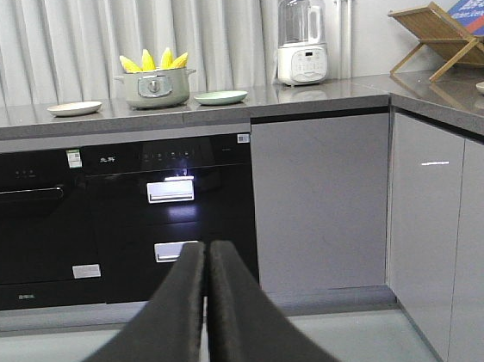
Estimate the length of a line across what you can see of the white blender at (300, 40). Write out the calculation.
True size ≈ 21.6 cm
Edges: (278, 40), (325, 40)
Size in pixels = 325 − 278 = 47 px
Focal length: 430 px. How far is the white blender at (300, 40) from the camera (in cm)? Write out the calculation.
Depth = focal length × true size ÷ size in pixels = 430 × 21.6 ÷ 47 = 197.6 cm
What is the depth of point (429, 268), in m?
1.24
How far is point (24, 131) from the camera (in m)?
1.44
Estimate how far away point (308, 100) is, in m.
1.43
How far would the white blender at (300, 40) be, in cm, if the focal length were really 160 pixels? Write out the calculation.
Depth = focal length × true size ÷ size in pixels = 160 × 21.6 ÷ 47 = 73.5 cm
